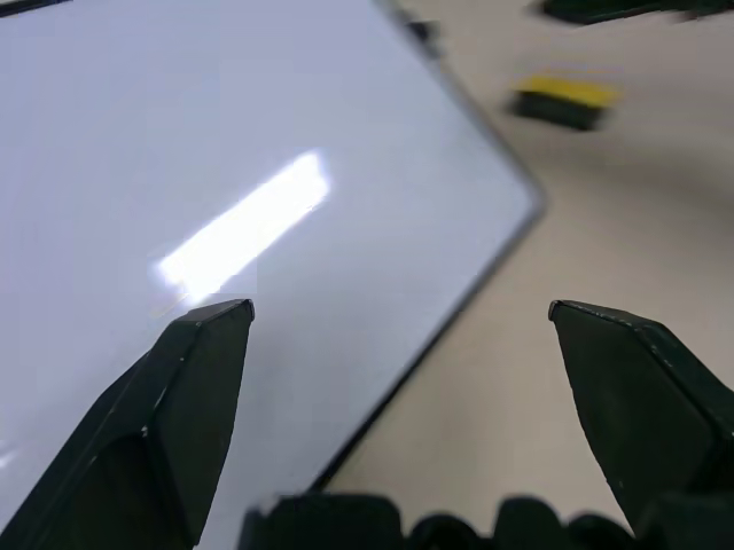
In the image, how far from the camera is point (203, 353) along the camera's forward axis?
0.237ft

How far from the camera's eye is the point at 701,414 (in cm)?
6.0

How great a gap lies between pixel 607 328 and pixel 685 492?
28 millimetres

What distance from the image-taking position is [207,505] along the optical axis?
0.240 feet

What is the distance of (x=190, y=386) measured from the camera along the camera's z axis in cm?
6.8

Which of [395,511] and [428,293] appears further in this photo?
[428,293]

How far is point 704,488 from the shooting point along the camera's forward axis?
2.39 inches

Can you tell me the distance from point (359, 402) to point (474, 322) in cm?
6.9

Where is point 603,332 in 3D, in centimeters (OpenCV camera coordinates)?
(4.4, 1.0, 8.3)

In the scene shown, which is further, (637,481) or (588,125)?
(588,125)

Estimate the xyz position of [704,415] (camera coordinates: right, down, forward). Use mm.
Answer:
(45, 19, 60)

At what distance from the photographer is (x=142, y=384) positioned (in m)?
0.06

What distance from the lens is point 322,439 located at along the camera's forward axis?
0.16m

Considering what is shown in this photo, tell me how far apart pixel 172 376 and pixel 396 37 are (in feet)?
0.76

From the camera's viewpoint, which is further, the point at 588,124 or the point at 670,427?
the point at 588,124

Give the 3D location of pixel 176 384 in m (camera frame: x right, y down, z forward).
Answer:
(-0.027, 0.015, 0.064)

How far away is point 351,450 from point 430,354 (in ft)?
0.18

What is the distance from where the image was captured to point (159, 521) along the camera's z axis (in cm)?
6.3

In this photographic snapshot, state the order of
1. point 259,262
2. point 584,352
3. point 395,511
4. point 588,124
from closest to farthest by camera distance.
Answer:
point 395,511 → point 584,352 → point 259,262 → point 588,124

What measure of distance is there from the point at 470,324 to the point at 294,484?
0.340ft

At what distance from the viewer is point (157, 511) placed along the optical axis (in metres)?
0.06

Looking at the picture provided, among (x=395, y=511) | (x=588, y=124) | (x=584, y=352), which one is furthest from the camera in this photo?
(x=588, y=124)
